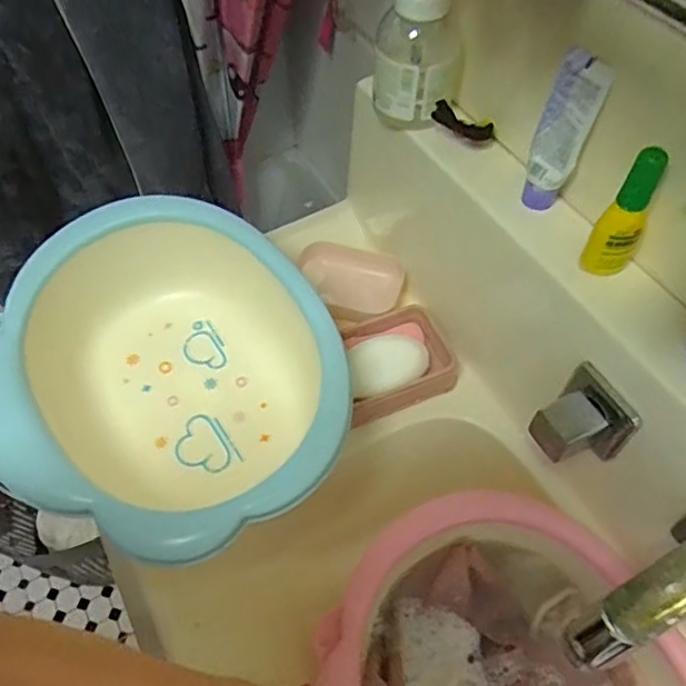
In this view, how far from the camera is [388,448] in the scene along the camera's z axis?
23.59 inches

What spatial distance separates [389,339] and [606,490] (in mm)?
229

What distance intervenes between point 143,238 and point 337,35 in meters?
0.366

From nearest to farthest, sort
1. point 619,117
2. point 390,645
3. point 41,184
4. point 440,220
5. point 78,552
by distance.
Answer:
point 619,117 < point 390,645 < point 440,220 < point 41,184 < point 78,552

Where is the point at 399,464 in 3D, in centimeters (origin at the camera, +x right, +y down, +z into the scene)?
(5.3, 11.5, 60.5)

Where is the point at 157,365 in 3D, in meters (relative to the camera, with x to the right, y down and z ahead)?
(-0.182, 0.022, 0.623)

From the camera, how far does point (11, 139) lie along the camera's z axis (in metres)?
0.759

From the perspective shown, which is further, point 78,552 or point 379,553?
point 78,552

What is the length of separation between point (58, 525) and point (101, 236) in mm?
882

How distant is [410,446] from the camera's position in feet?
1.969

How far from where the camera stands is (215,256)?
0.603 m

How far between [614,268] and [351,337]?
24.8cm

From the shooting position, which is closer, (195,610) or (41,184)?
(195,610)

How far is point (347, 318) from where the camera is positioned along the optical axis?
2.073 ft

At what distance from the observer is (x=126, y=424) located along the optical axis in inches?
23.85

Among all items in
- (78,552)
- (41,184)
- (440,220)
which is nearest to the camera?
(440,220)

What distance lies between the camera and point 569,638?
0.393m

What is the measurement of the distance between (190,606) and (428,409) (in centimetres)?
28.1

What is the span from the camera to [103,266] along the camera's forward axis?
0.587 m

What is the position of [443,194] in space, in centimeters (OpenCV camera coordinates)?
(10.2, -15.2, 66.7)

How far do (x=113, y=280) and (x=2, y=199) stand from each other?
259 millimetres

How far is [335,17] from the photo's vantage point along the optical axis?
75.1 centimetres

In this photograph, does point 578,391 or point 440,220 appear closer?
point 578,391
